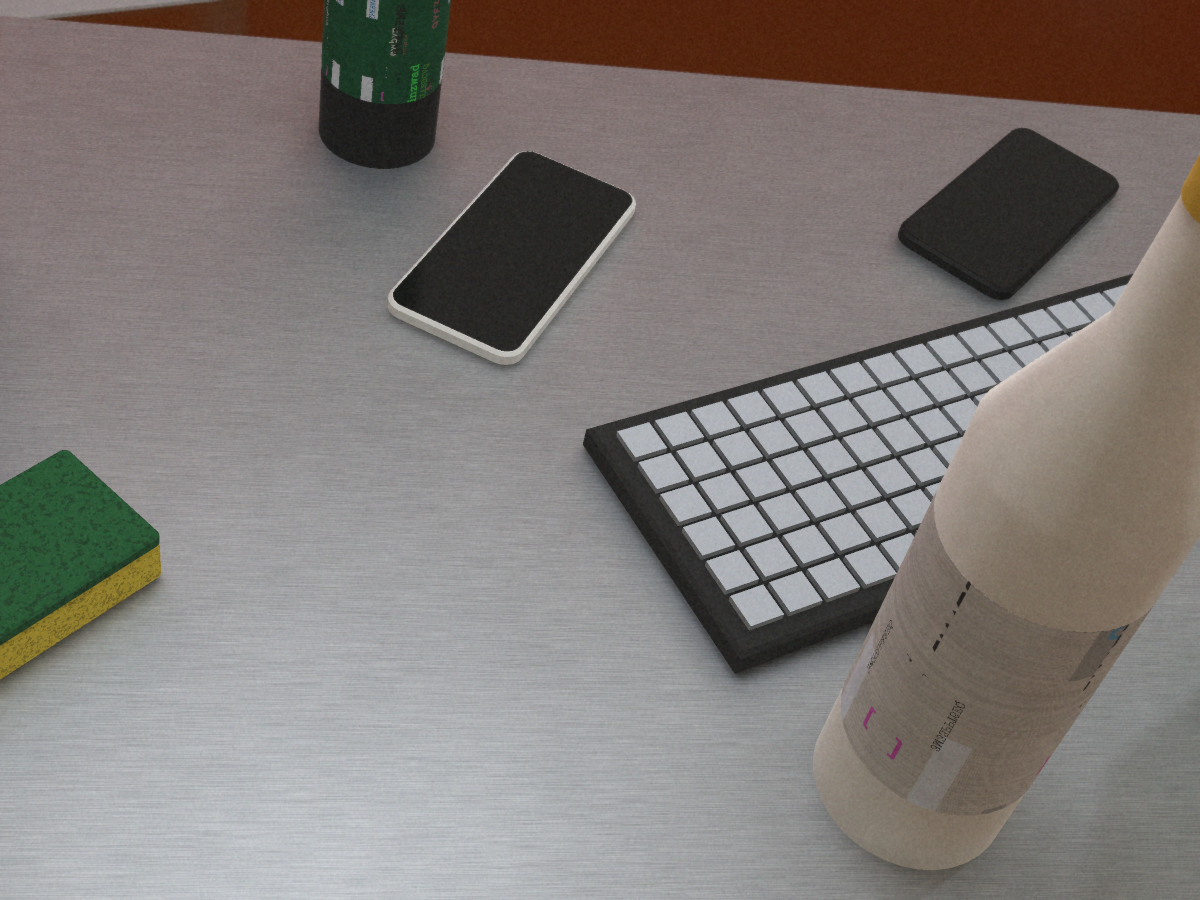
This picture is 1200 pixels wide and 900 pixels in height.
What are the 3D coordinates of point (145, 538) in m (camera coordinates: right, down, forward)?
(-0.171, 0.033, 0.617)

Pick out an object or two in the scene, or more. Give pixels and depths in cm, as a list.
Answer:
- phone [1008, 213]: 87.5 cm

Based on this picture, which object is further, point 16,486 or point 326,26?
point 326,26

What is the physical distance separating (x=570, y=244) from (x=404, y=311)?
0.097m

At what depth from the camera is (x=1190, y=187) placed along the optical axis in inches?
16.52

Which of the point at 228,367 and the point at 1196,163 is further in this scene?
the point at 228,367

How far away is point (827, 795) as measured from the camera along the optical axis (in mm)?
613

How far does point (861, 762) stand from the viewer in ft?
1.921

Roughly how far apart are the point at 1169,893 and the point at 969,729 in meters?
0.141

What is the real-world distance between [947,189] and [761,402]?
0.724 ft

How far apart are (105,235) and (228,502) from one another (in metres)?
0.172

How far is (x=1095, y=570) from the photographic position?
0.475 metres

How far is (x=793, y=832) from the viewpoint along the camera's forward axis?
1.993ft

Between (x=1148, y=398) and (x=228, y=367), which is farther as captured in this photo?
(x=228, y=367)

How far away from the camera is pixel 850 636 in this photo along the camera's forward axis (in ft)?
2.212

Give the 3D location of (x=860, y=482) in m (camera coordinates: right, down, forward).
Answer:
(0.113, 0.014, 0.711)

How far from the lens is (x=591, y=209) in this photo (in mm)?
820

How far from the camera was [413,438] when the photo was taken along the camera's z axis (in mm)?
708
